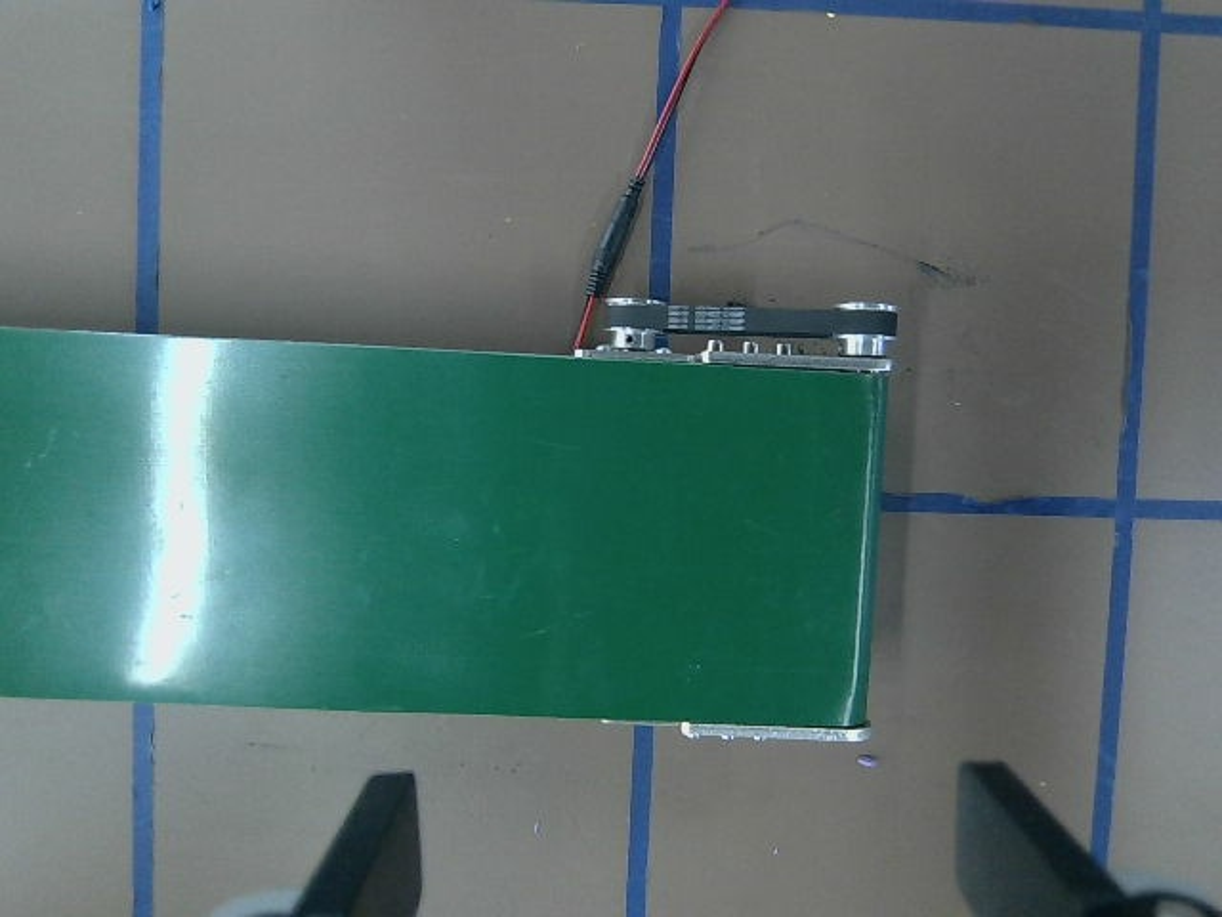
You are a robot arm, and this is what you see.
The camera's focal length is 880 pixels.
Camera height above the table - 0.432 m
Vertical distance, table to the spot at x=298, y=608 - 0.063 m
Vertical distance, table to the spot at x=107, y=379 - 0.063 m
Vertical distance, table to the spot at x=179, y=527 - 0.062 m
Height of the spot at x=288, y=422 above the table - 0.064 m
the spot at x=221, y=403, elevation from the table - 0.063 m
